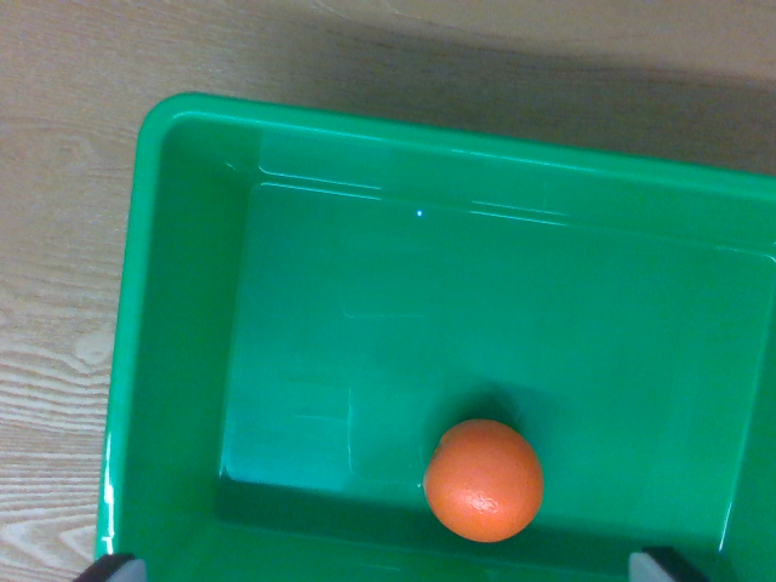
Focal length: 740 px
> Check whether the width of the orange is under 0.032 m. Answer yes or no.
no
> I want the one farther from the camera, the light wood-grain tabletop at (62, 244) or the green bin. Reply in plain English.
The light wood-grain tabletop sits farther back.
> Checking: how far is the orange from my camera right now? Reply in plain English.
I'd say 0.423 m.
